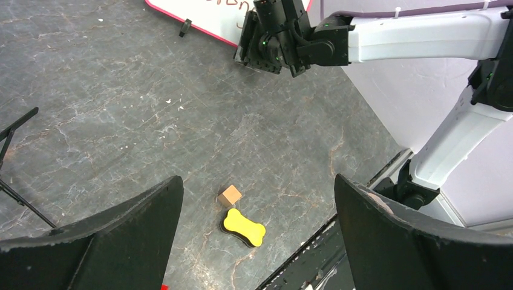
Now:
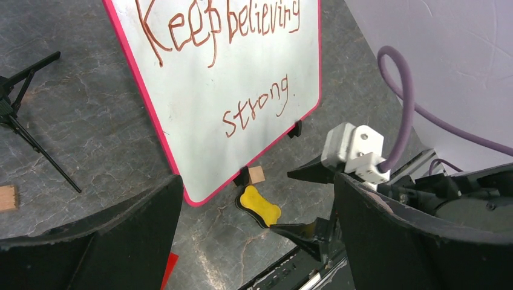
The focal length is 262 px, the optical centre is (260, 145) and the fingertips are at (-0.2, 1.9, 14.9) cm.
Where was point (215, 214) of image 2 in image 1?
[201, 240]
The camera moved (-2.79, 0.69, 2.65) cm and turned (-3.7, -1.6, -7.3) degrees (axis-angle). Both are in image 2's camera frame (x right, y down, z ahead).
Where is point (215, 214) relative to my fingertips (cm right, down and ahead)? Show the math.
In image 1: (201, 240)
Lens distortion: small
Corrected for the turn = (201, 240) rotated by (3.7, 1.6, 7.3) degrees = (200, 213)
Shift in x = 200 − 215 = -15 px
Pixels from centre = 200 − 260 = -60 px
Depth = (focal length × move right − pixels from centre × move ahead) ÷ shift = (262 × (-2.79) − (-60) × 2.65) ÷ (-15) = (-730.98 − (-159)) ÷ (-15) = -571.98 ÷ (-15) = 38.1 cm
Right of the camera = (x − centre x) × depth ÷ focal length = (215 − 260) × 38.1 ÷ 262 = -6.5 cm
Down from the camera = (y − centre y) × depth ÷ focal length = (214 − 145) × 38.1 ÷ 262 = 10.0 cm
From the fingertips = (right, down, depth) − fingertips = (-6.5, 10.0, 38.1) − (-0.2, 1.9, 14.9) = (-6.3, 8.1, 23.2) cm
If I closed now, would that point be between the fingertips? no
